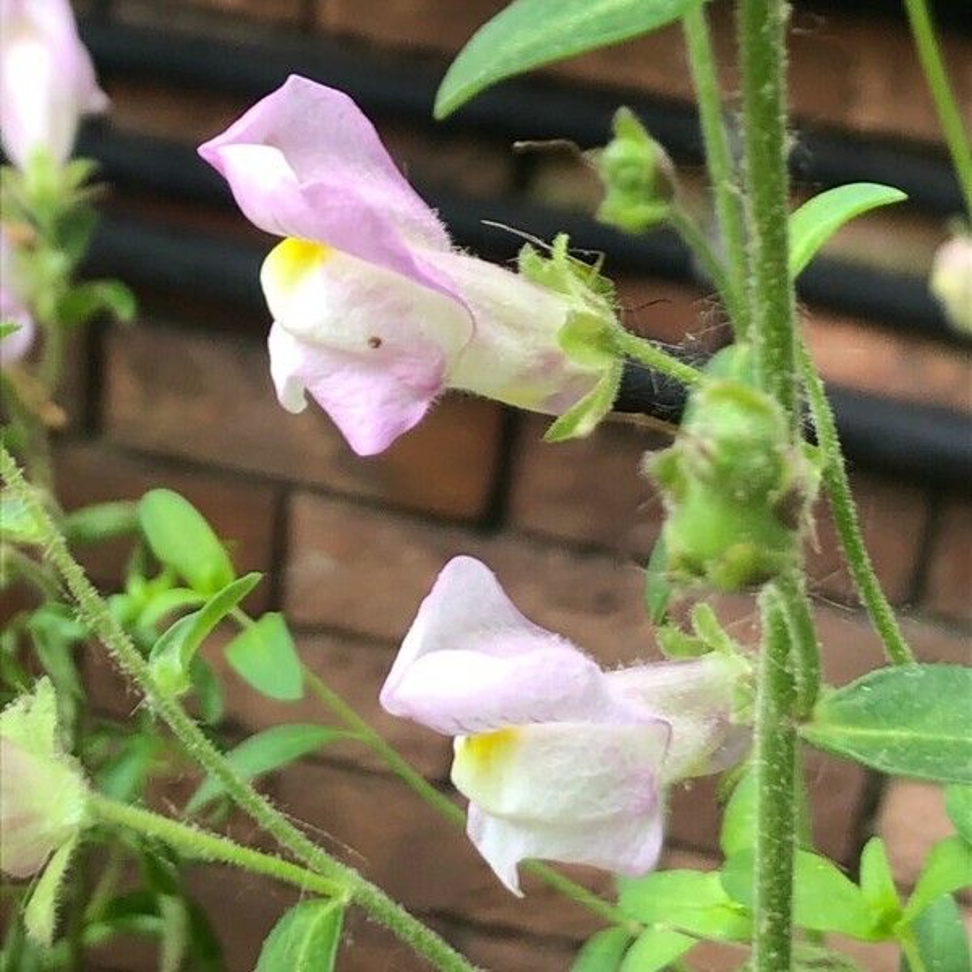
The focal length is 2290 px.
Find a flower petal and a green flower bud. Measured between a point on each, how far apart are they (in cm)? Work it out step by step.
Flower petal: pixel (326, 179), depth ≈ 17.5 cm
Green flower bud: pixel (733, 490), depth ≈ 15.7 cm
Difference across the image ≈ 3.8 cm
Depth difference = 17.5 - 15.7 = 1.8 cm
Total distance = √(difference across the image² + depth difference²) = √(3.8² + 1.8²) = 4.2 cm
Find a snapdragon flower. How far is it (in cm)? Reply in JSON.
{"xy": [381, 281], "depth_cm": 18.2}
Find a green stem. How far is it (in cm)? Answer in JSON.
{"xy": [449, 805], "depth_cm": 26.4}
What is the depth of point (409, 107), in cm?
32.4
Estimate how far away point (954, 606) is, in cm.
33.1
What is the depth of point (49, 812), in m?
0.19
